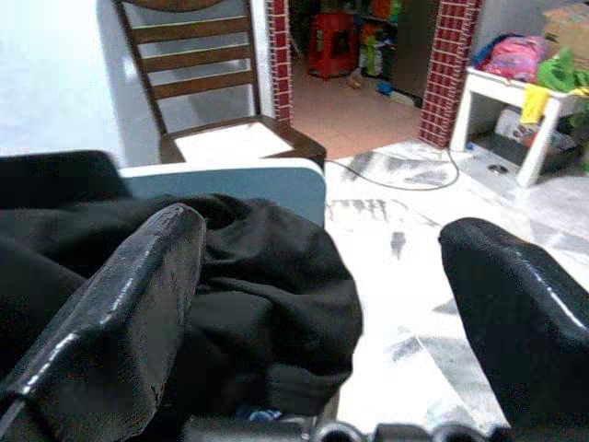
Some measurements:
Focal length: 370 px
The range from the camera to the surface at x=475, y=409 is 33.4 inches.
Looking through the camera, the surface at x=365, y=220 is about 56.1 inches away.
The camera depth at the surface at x=266, y=255 is 13.0 inches.
